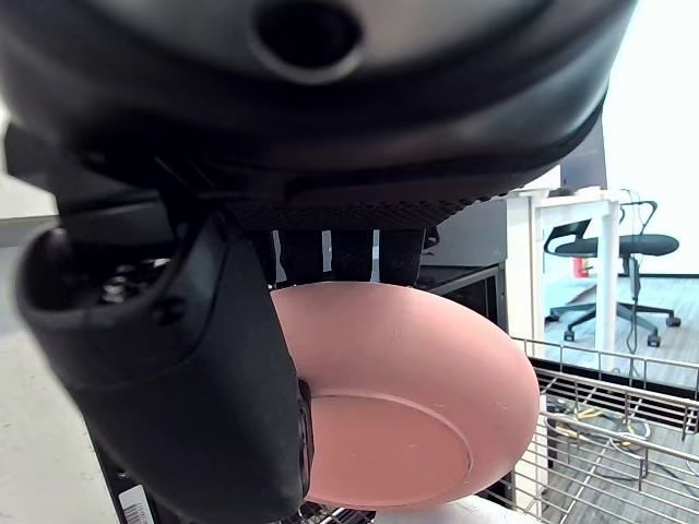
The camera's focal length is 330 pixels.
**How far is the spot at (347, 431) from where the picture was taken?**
Close to 0.126 m.

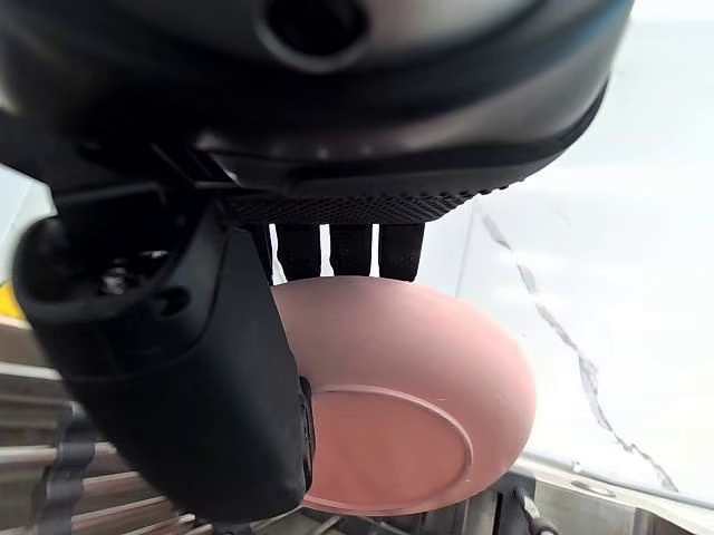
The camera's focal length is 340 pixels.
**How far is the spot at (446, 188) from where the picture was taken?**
Close to 0.063 m.

